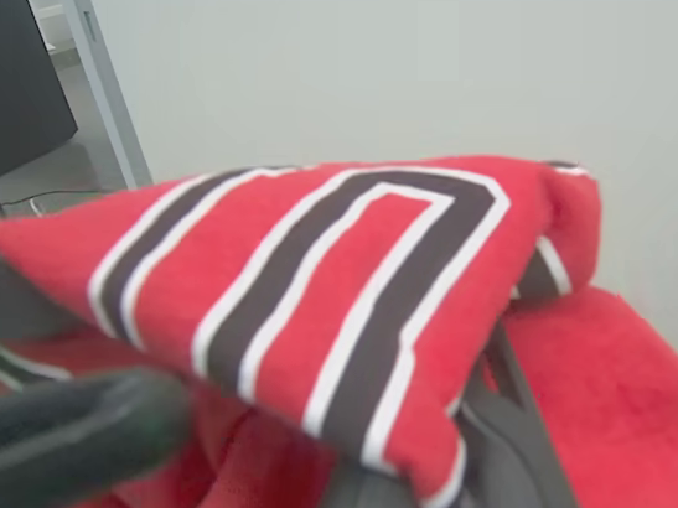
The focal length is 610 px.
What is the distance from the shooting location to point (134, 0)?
73.4cm

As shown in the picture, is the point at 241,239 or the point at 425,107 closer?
the point at 241,239

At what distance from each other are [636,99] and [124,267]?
54.0cm

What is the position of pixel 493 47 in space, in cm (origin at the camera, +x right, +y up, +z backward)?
(14.4, 19.4, -55.8)

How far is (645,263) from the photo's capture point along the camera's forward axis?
0.588 m

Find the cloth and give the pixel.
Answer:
(422, 428)

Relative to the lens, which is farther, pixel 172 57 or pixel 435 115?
pixel 172 57

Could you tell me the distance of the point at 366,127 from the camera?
67.0 cm

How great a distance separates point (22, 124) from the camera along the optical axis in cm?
193.2

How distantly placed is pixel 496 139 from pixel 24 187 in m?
1.546

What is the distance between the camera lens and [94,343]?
101mm

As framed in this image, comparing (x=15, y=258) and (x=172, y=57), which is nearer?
(x=15, y=258)

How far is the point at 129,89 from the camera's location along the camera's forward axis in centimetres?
81.2

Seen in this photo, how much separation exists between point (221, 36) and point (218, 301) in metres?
0.676

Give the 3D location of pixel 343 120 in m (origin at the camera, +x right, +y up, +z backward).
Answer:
(0.007, 0.146, -0.679)

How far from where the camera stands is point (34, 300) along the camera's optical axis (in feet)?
0.307

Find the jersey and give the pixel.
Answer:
(361, 276)

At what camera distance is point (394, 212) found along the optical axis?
0.091 metres

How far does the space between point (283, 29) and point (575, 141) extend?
1.061 feet
